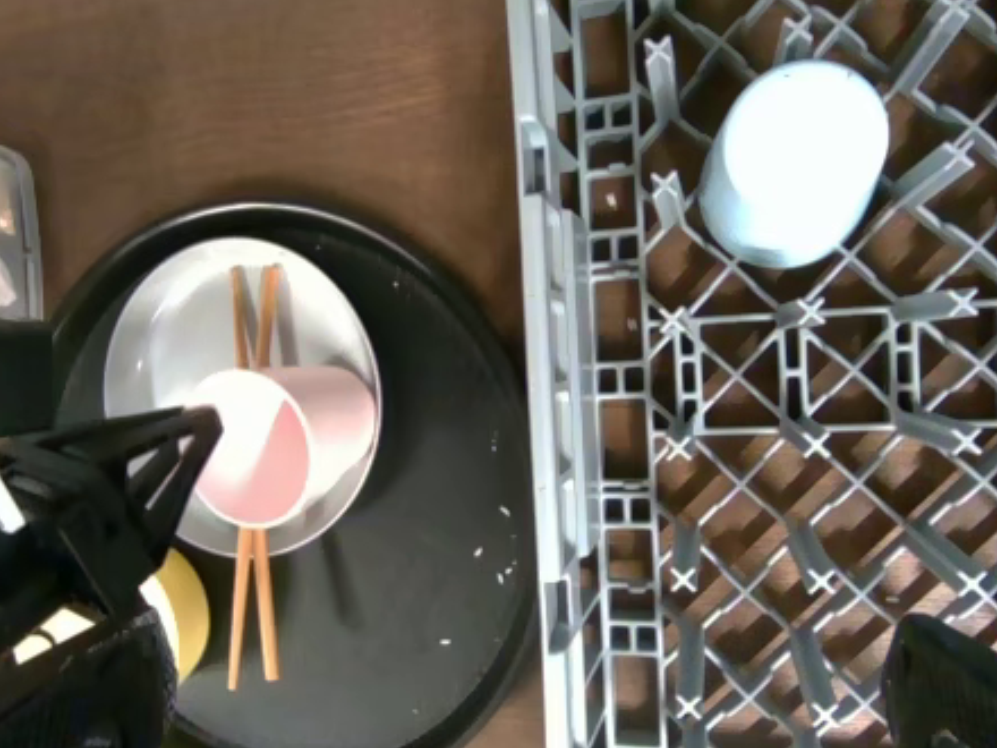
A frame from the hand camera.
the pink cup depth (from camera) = 35.7cm
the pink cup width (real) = 7.8cm
